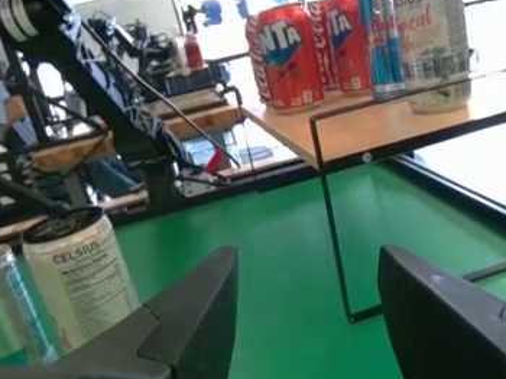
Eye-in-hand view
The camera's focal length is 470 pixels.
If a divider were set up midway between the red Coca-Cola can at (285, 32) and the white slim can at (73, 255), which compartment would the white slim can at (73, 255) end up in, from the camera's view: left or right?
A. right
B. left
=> B.
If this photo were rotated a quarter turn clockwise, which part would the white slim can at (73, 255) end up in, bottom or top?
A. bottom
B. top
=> B.
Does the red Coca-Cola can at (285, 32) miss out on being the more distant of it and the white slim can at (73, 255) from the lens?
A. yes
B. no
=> B.
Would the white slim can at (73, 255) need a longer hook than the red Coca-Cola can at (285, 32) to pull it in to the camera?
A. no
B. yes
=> A.
